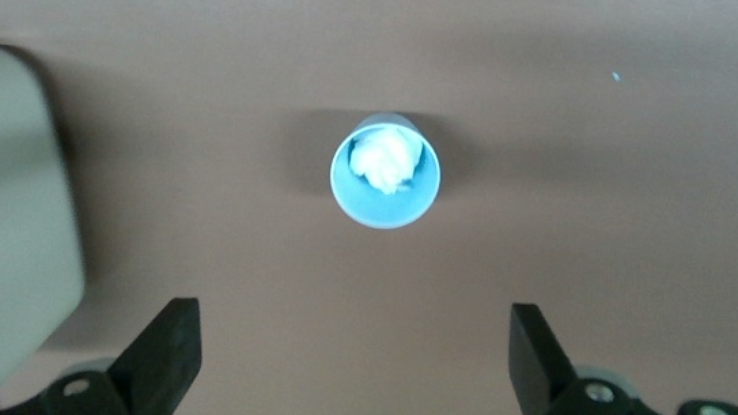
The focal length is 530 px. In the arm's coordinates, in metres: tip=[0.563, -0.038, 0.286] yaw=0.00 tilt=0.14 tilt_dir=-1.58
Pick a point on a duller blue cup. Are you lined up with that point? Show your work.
Duller blue cup: at (377, 208)
Spot straight below the gripper: (375, 143)
Gap right in the picture ≈ 0.001 m
Gap up in the picture ≈ -0.046 m
Picture right, in the arm's axes = (cos(yaw), sin(yaw)) = (cos(0.00), sin(0.00)) = (1.000, 0.000)
Picture up, in the arm's axes = (-sin(yaw), cos(yaw)) = (0.000, 1.000)
Move = gap right · picture right + gap up · picture up = 0.001 · (1.000, 0.000) + (-0.046) · (0.000, 1.000) = (0.001, -0.046) m
Goal = tip + move = (0.563, -0.038) + (0.001, -0.046) = (0.564, -0.084) m
Length of the move = √(0.001² + (-0.046)²) = 0.046 m
Lined up (within 0.02 m)? 0.046 ≥ 0.02, so no
